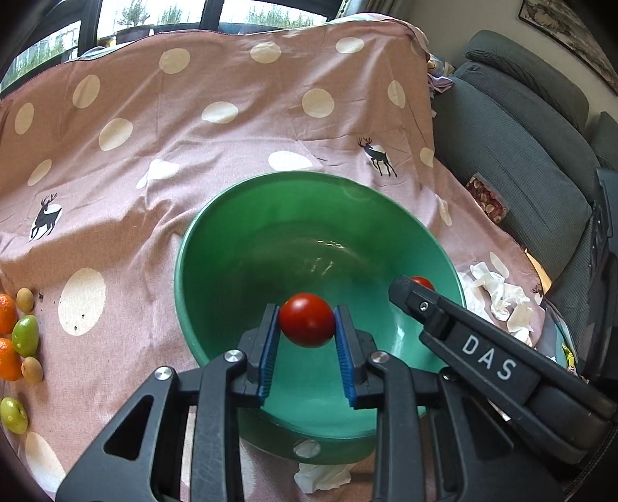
Prompt: is the pink cloth at column 193, row 135 nearer to camera compared to the round red tomato at column 307, row 324
Response: No

Prompt: Am I right that the green bowl at column 270, row 239 is closer to the camera than the spot at pixel column 195, row 236, or not?
Response: No

Prompt: Distance from camera: which is greater, the spot at pixel column 241, row 292 or the spot at pixel column 195, row 94?
Response: The spot at pixel column 195, row 94

Prompt: If I'm looking through this camera, how far away is the spot at pixel column 238, row 238?
Response: 195 millimetres

Prompt: distance from camera to the spot at pixel column 191, row 250?
Response: 129 millimetres

Prompt: What's the 3D distance the round red tomato at column 307, row 324 to the pink cloth at column 193, row 135?
Response: 359 millimetres

